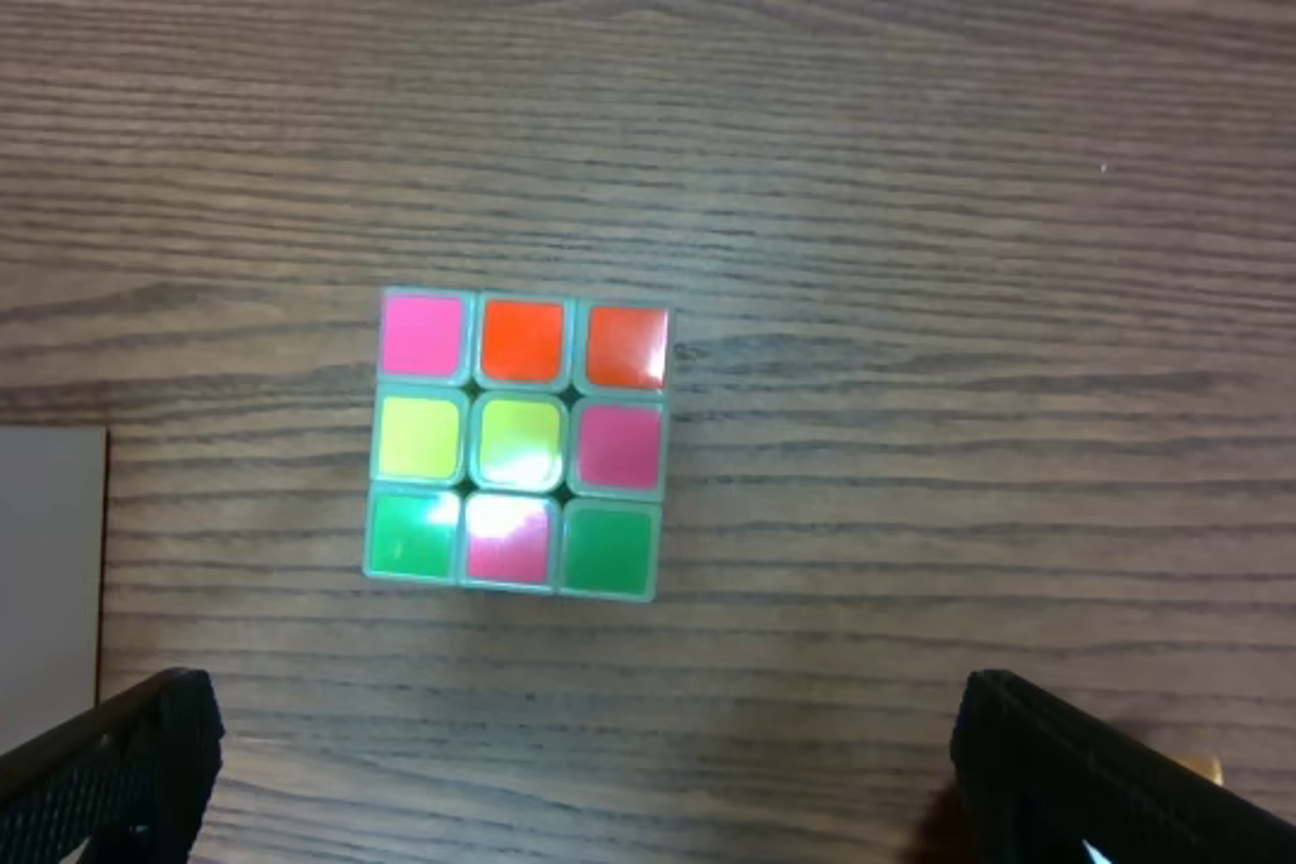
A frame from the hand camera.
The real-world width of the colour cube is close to 5 cm.
